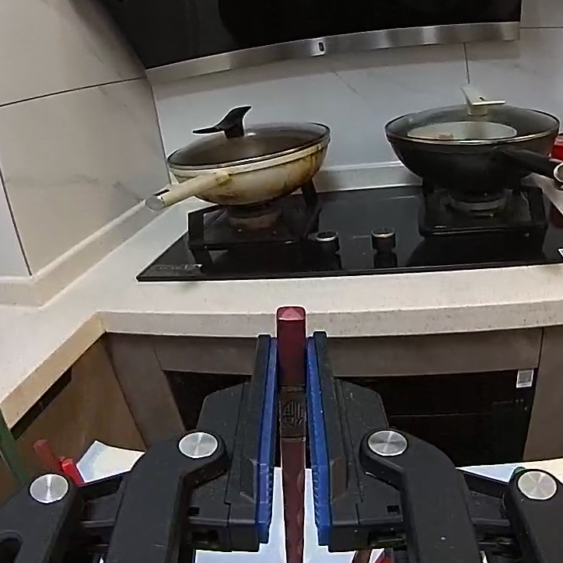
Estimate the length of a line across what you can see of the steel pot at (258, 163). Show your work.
Physical size: about 30.3 cm
Edges: (167, 160), (326, 152)
Size in pixels = sqrt((326 - 167)^2 + (160 - 152)^2) = 159 px
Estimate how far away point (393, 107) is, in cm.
109.2
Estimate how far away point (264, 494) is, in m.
0.072
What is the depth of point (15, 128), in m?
0.736
